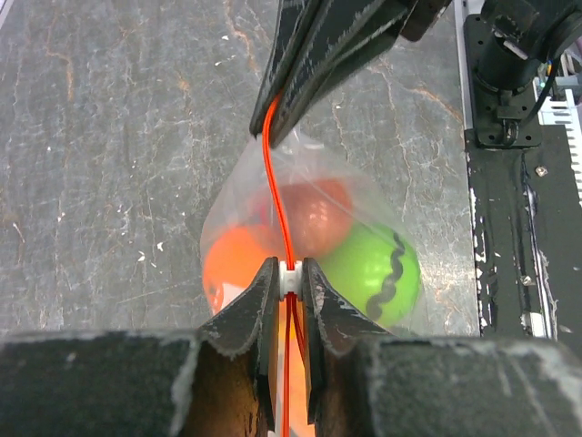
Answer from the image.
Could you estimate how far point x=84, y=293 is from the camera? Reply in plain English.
The camera sees point x=84, y=293 at a depth of 40.3 cm.
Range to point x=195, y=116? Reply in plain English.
The depth of point x=195, y=116 is 47.0 cm.
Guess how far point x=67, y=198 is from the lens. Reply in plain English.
From the lens, point x=67, y=198 is about 44.7 cm away.
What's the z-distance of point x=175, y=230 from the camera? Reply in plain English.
Along the camera's viewing axis, point x=175, y=230 is 41.8 cm out.
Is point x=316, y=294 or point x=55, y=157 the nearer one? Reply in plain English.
From the camera's viewpoint, the closer of point x=316, y=294 and point x=55, y=157 is point x=316, y=294.
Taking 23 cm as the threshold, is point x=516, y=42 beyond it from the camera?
Yes
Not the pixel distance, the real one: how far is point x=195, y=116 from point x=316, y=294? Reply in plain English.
The segment joining point x=195, y=116 and point x=316, y=294 has a length of 42.5 cm.
